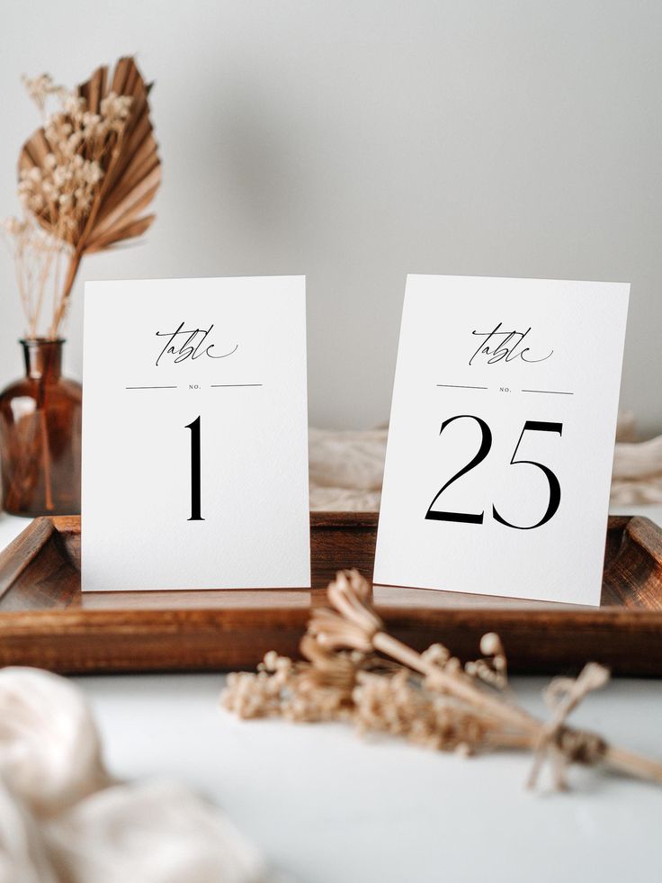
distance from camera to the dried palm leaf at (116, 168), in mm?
936 millimeters
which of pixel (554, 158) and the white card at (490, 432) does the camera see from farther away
Pixel (554, 158)
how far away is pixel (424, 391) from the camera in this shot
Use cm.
74.4 centimeters
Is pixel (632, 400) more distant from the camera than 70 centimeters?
Yes
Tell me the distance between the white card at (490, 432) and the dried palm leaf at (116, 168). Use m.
0.370 meters
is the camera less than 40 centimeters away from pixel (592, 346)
No
